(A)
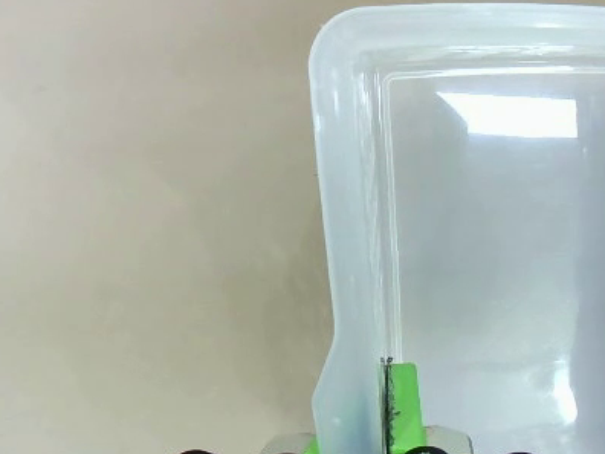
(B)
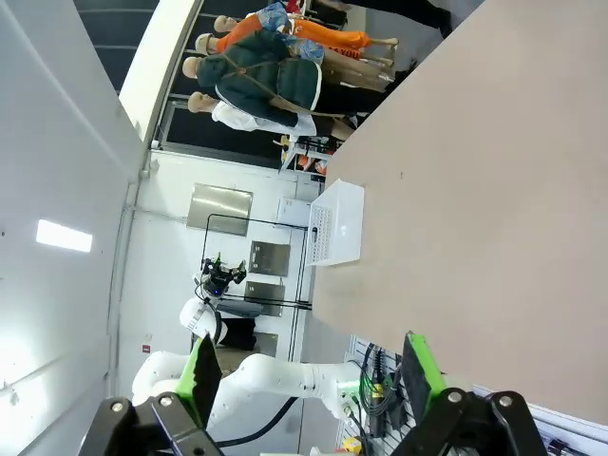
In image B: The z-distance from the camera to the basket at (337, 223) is 84.9 centimeters.
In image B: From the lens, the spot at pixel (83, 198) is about 252.3 centimeters away.
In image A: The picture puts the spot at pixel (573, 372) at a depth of 17.2 centimeters.
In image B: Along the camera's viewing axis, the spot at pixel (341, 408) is 97.2 centimeters out.
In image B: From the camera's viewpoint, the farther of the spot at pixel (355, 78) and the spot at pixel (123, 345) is the spot at pixel (123, 345).
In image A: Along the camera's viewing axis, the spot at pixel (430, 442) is 11.1 centimeters out.
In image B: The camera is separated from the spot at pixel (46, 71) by 151.9 centimeters.
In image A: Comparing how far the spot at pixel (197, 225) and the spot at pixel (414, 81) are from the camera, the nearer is the spot at pixel (414, 81).
